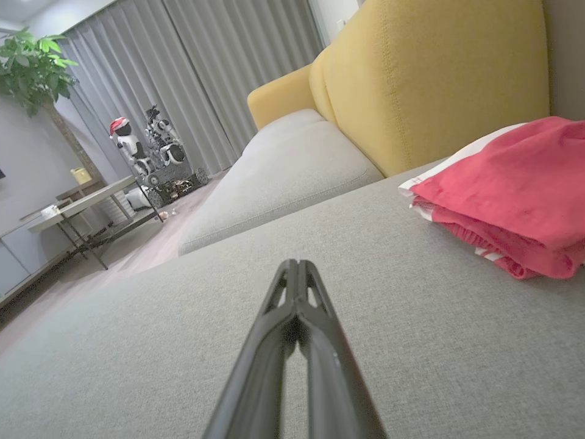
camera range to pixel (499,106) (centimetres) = 57
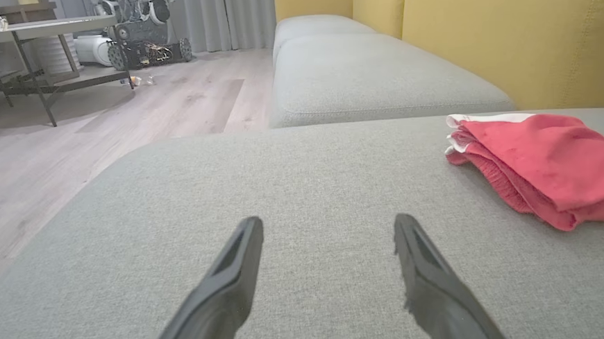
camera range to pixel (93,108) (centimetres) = 205
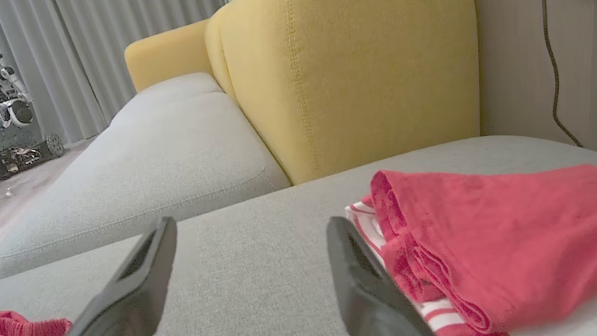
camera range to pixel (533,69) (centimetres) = 55
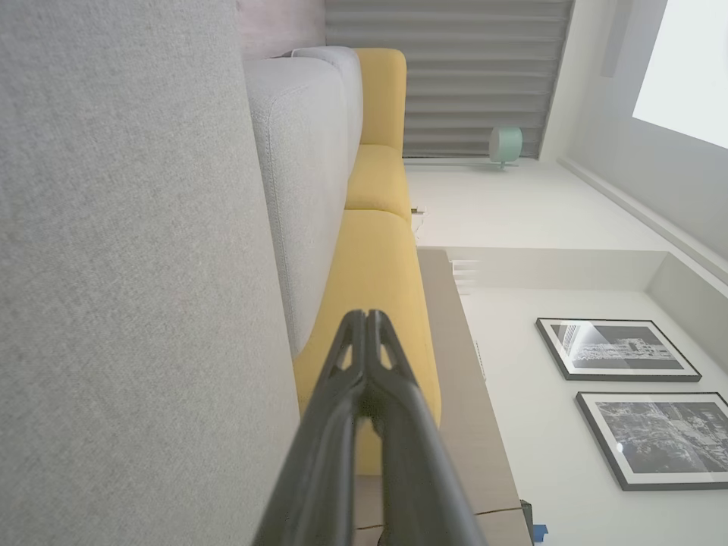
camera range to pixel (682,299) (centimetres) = 197
